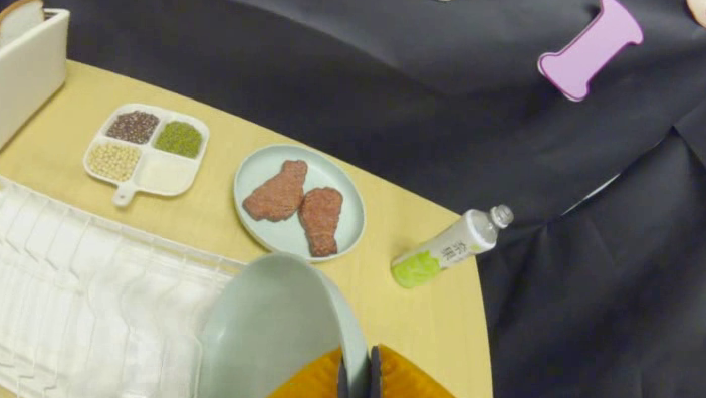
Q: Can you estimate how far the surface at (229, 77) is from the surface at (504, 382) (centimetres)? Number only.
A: 118.8
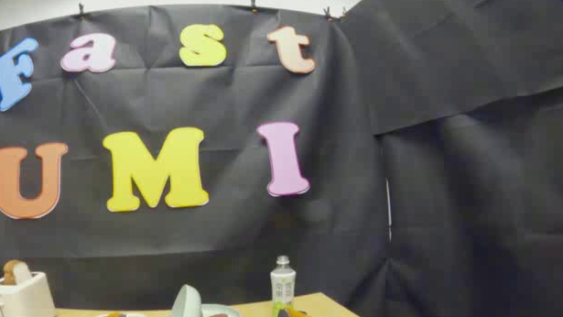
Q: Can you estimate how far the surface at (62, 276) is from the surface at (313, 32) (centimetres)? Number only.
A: 157.9
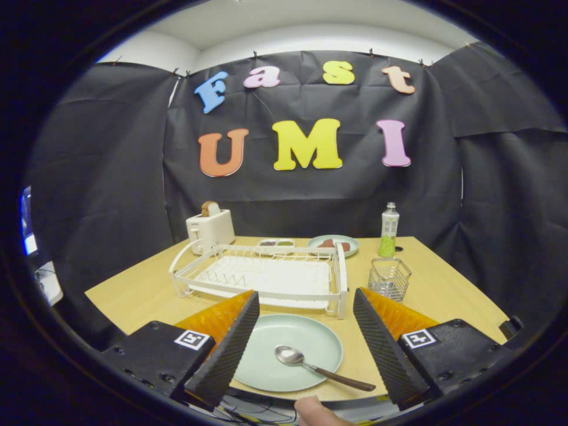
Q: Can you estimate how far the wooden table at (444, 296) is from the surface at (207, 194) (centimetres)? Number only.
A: 118.4
